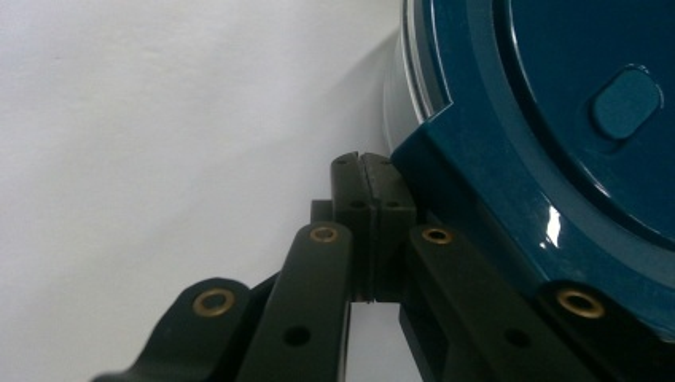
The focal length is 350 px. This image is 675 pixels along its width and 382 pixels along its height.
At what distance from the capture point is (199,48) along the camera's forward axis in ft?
0.43

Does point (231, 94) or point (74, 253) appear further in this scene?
point (231, 94)

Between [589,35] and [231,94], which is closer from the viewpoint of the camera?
[589,35]

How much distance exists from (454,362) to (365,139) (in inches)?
3.80

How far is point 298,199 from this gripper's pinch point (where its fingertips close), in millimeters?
29

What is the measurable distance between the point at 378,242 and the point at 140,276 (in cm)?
7.9

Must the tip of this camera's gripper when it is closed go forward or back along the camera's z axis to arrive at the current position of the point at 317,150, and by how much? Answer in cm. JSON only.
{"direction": "forward", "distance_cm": 2.6}

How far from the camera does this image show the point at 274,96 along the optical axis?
134 millimetres

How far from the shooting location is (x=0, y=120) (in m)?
0.11

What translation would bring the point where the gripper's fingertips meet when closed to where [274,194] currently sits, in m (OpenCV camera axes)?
(-0.028, 0.006, 0.018)

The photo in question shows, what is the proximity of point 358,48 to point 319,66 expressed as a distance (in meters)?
0.02

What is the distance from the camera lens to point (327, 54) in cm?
14.3

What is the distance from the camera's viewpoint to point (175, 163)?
0.394 feet

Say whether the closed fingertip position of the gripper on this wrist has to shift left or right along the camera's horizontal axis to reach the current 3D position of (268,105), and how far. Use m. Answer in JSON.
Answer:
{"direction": "left", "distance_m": 0.031}

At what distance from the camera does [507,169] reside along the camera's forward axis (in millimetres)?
78

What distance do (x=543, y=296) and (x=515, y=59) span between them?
0.185 feet

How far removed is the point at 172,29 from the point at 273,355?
12.9 cm

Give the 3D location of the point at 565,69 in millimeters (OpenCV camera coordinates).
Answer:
(57, -31, 86)

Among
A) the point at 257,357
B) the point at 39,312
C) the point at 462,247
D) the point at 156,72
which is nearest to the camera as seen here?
the point at 257,357

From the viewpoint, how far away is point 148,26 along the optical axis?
0.418ft

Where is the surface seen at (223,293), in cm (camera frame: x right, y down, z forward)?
(-2.1, 1.9, 6.3)

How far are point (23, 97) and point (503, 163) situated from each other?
0.15 m

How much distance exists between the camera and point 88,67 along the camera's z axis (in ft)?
0.39

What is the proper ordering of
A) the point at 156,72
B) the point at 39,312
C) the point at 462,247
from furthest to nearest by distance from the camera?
the point at 156,72 → the point at 39,312 → the point at 462,247

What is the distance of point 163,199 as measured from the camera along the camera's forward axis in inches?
4.59

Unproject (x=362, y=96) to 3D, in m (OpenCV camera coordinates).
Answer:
(0.010, -0.039, 0.143)
